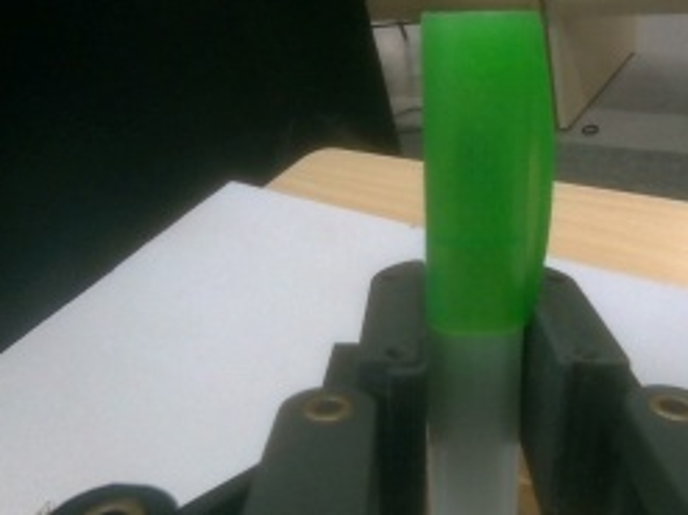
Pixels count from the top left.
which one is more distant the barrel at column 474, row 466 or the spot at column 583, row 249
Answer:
the spot at column 583, row 249
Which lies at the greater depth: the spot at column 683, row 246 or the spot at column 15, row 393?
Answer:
the spot at column 15, row 393
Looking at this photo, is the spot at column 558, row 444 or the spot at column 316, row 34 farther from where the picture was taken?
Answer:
the spot at column 316, row 34
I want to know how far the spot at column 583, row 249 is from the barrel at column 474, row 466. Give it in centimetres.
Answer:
29 cm
